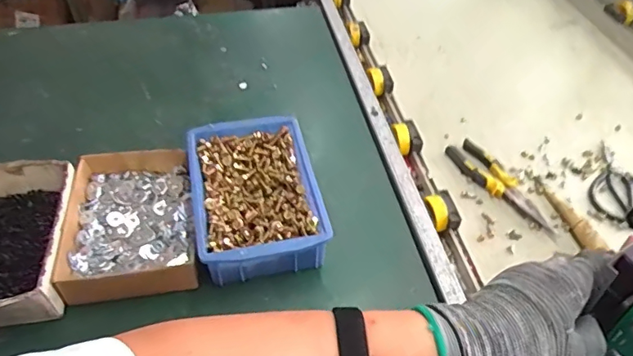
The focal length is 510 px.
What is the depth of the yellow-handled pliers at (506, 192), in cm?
74.4
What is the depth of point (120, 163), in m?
0.538
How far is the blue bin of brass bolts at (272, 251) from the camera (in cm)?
58.7
